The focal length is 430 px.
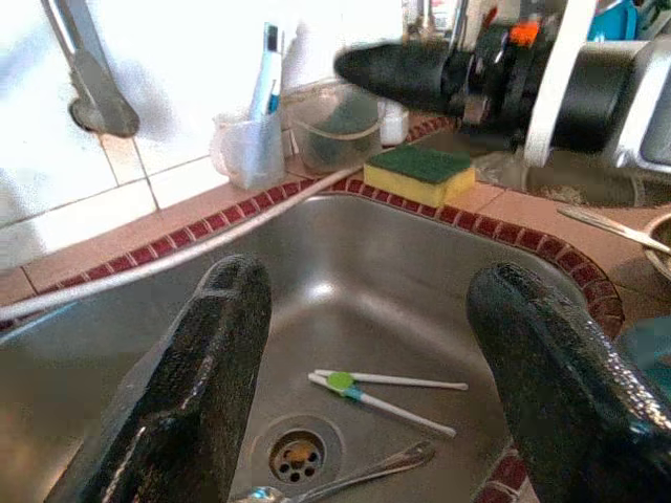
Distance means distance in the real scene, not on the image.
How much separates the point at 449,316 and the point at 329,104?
25.8 cm

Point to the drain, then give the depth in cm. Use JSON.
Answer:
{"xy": [297, 457], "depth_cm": 38.9}

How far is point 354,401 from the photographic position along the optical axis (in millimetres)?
430

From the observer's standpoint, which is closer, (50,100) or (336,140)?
(50,100)

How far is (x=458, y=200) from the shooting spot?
414 mm

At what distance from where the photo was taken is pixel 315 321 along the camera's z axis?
51.7 centimetres

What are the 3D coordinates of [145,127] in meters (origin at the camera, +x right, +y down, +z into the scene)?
(-0.196, -0.123, 0.425)

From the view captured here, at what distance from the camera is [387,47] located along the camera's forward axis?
0.691 ft

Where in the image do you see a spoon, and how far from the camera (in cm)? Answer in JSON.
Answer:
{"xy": [405, 459], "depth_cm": 37.5}

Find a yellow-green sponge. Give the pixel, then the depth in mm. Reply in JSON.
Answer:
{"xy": [418, 174], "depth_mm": 417}

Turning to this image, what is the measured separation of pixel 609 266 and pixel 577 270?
0.070 ft

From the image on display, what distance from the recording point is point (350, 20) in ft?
1.649

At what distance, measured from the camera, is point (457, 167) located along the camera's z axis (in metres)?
0.427

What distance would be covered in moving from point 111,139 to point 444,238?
33.5 cm

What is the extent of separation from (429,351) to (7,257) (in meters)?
0.415

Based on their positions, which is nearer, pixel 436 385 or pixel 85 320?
pixel 85 320

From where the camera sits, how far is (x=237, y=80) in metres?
0.479

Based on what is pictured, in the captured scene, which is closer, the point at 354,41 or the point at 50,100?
the point at 50,100

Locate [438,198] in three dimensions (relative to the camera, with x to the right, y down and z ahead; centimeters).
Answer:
(9.5, -4.9, 40.6)

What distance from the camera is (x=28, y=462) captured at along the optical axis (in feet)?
1.058
